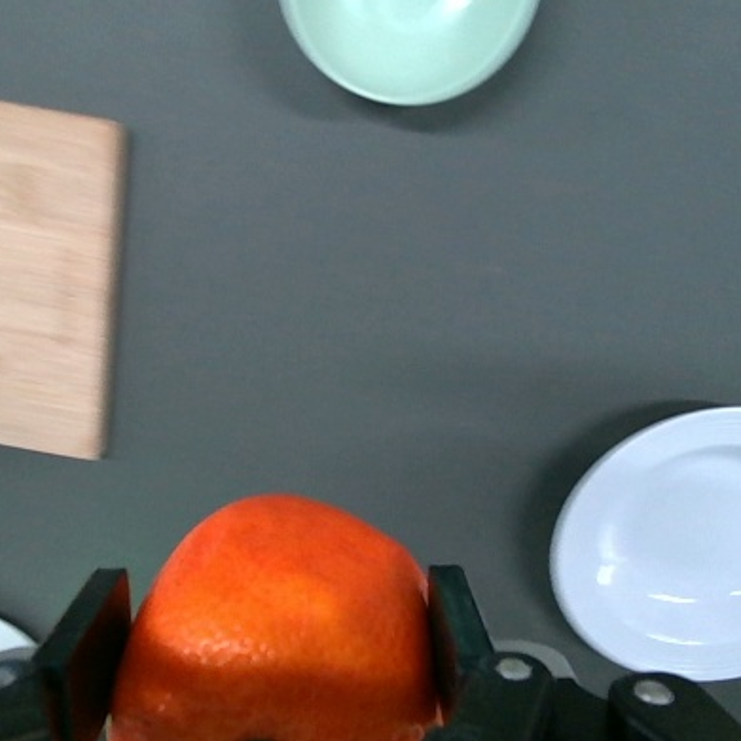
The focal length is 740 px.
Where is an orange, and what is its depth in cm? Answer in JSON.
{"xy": [275, 641], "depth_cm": 12.7}
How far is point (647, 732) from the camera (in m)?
0.097
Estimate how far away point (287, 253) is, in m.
0.489
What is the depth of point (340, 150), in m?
0.466
